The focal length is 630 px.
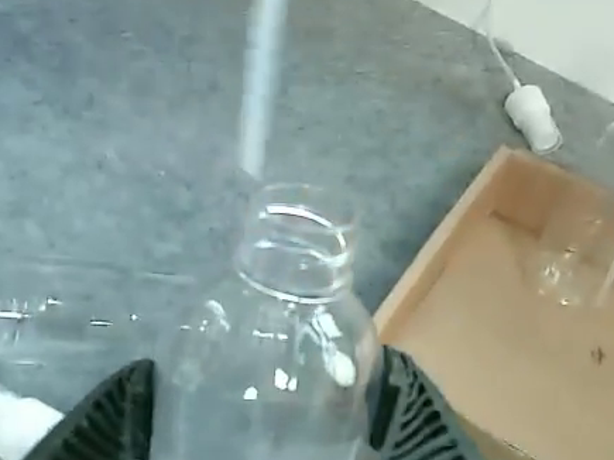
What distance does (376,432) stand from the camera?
0.120 meters

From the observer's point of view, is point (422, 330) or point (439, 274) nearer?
point (422, 330)

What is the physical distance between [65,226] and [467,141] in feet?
0.764

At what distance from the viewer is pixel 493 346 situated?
11.00 inches

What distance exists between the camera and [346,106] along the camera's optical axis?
1.291 feet

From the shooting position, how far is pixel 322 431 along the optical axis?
5.81 inches

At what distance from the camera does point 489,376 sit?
268mm

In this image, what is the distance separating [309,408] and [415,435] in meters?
0.045

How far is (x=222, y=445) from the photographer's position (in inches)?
5.75

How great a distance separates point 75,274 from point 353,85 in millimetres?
219

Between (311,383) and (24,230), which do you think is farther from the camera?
(24,230)

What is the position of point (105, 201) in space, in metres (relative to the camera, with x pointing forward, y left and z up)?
(0.309, 0.099, 0.014)

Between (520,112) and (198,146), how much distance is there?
0.196m

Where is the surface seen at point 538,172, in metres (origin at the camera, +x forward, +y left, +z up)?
(0.313, -0.111, 0.027)

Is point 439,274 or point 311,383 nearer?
point 311,383

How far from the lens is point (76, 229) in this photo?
29.3 centimetres

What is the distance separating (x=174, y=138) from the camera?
0.349m

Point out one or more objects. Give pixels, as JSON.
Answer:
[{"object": "clear bottle", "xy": [280, 336]}]
